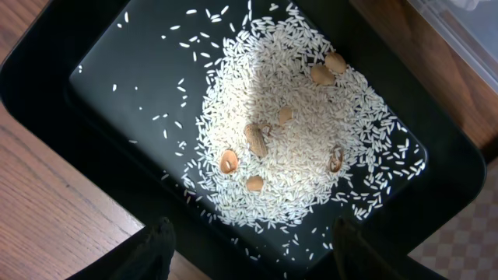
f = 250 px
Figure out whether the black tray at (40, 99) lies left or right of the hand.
Left.
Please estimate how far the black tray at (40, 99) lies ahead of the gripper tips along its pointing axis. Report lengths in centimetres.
9.4 centimetres.
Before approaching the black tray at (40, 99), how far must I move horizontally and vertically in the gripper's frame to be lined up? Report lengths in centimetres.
Left 14.3 centimetres; up 2.2 centimetres.
